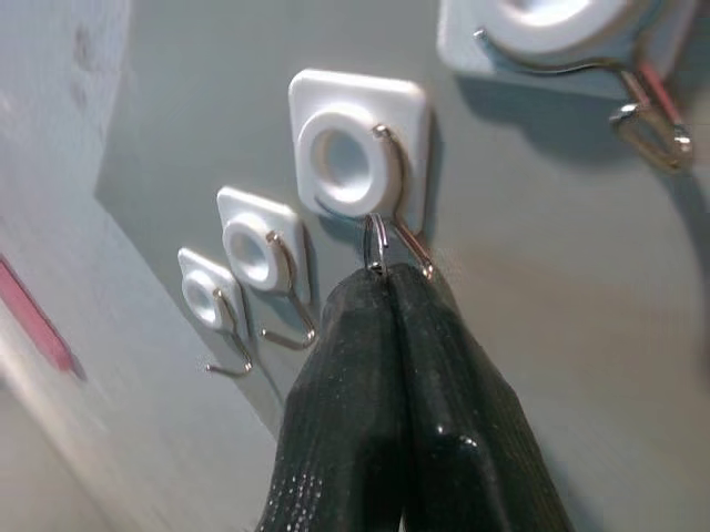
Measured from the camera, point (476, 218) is 108 millimeters away.
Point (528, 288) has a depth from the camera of 107 millimeters.
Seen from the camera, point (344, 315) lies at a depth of 76 millimeters.
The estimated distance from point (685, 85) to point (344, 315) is 66 millimeters.
